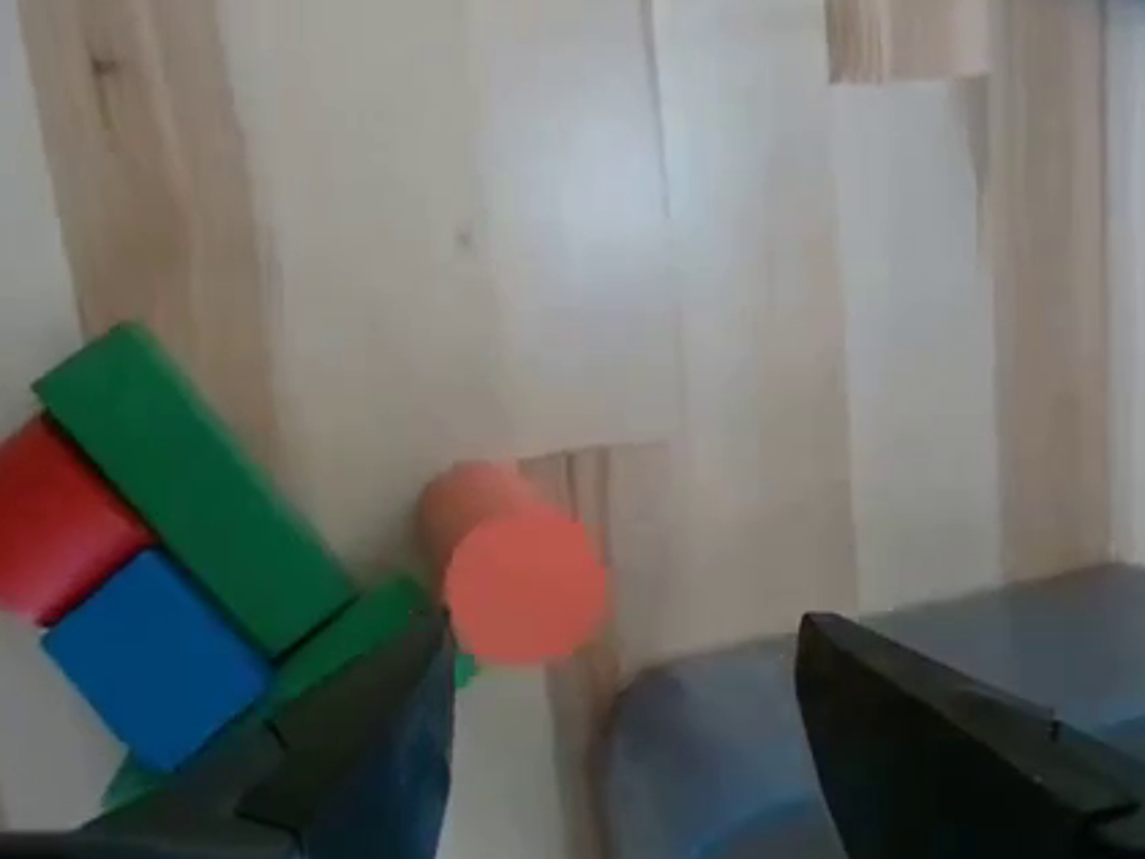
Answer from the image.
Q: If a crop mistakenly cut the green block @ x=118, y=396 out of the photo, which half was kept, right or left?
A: right
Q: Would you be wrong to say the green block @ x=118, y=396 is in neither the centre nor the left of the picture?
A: yes
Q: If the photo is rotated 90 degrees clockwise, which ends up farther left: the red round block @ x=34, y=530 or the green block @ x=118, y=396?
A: the red round block
